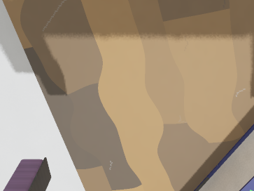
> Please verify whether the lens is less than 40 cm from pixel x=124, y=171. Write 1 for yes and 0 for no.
1
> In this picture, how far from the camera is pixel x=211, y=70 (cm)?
15.1 cm
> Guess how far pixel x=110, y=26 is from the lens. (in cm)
14.7 cm
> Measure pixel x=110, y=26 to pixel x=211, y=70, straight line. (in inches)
2.2 in
